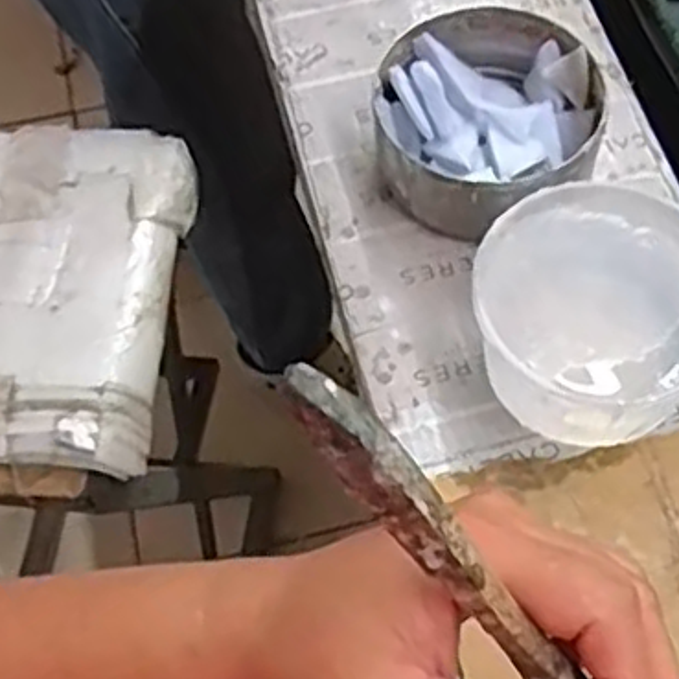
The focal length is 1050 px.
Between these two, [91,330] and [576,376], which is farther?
[91,330]

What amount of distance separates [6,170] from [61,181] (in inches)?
1.67

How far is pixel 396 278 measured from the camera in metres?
0.545

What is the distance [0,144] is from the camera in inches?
32.78

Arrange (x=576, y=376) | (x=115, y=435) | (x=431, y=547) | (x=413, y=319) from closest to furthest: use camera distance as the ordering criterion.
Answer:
(x=431, y=547)
(x=576, y=376)
(x=413, y=319)
(x=115, y=435)

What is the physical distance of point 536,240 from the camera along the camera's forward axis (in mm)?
489

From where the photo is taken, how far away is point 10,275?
0.762m

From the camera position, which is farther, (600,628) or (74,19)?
(74,19)

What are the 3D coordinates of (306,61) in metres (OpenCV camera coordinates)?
(-0.018, -0.162, 0.630)

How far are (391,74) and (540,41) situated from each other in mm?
88

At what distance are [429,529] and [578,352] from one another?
0.795 ft

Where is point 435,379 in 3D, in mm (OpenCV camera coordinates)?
(48, 20, 516)

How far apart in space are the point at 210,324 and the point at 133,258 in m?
0.628

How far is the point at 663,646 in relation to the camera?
26.7 cm

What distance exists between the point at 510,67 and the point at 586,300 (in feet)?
0.588

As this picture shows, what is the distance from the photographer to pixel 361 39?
64.1 centimetres

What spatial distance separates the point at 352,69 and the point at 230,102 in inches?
17.11

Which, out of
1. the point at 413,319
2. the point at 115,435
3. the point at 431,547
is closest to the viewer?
the point at 431,547

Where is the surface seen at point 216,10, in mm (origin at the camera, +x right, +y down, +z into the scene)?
(-106, -288, 952)

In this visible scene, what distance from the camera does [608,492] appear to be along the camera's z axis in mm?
473

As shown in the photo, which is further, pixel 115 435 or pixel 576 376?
pixel 115 435

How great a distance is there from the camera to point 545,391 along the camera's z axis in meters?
0.452

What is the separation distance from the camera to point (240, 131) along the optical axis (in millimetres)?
1060
